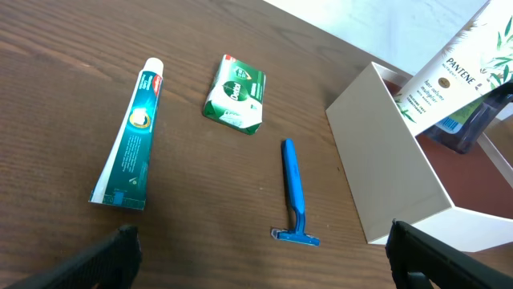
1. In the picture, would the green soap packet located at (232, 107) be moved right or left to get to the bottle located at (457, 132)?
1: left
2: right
2
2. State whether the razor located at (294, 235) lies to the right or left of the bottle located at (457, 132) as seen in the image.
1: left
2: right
1
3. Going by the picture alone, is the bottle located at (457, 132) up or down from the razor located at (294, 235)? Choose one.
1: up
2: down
1
